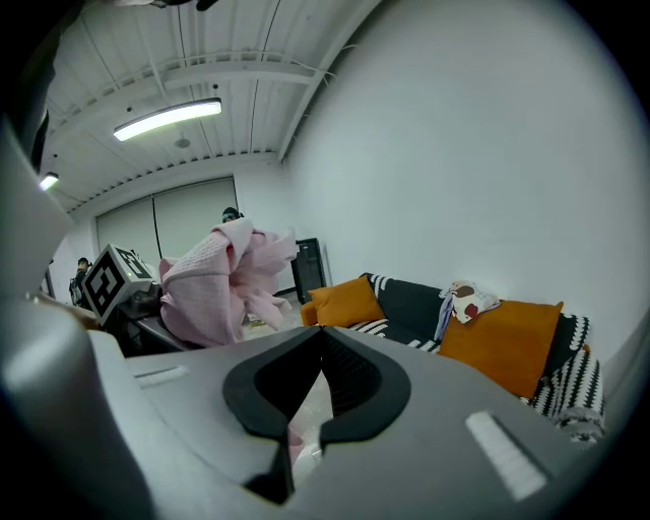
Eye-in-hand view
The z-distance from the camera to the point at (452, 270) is 0.71 m.
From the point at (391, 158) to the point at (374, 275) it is 0.91 m.
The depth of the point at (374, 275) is 1.28 m.
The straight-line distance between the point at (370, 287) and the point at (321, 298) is 0.42 m.
